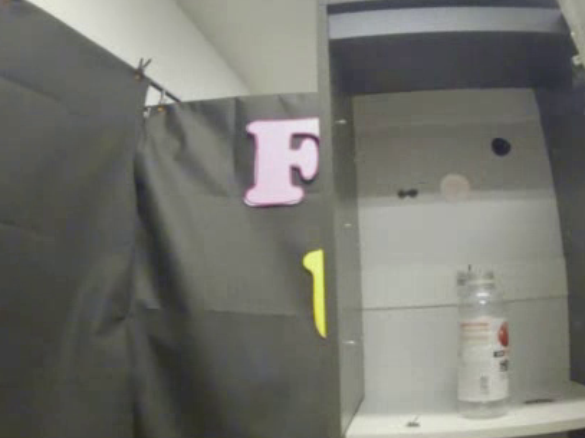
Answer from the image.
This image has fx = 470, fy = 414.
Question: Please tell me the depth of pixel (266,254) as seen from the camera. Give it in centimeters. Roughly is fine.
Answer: It's about 128 cm away.

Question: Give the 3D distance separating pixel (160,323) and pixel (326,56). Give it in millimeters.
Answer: Around 923 mm.

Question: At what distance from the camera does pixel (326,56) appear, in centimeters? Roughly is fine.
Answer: Roughly 59 cm.

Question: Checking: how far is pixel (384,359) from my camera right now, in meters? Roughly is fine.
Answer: Depth: 0.74 m.

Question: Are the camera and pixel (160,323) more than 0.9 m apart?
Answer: yep

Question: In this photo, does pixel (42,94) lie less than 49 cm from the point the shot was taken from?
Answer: nope

